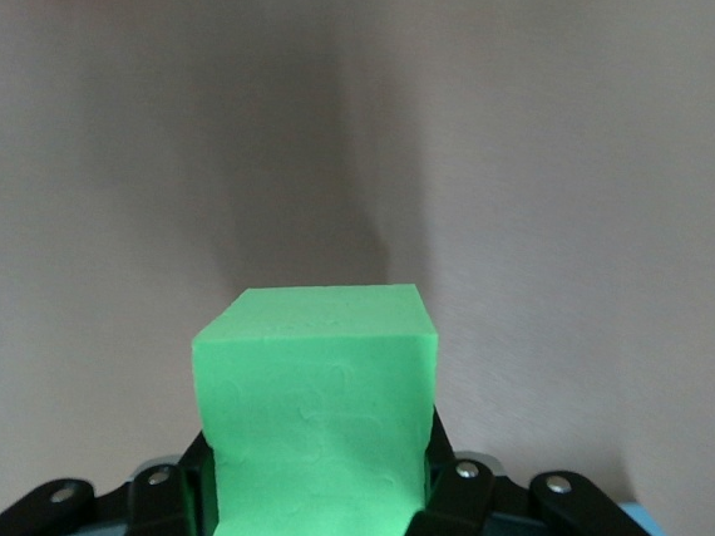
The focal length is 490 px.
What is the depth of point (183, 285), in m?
0.223
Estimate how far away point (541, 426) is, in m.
0.222
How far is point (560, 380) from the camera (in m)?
0.219
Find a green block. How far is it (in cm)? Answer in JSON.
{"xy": [314, 378], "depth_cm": 11.7}
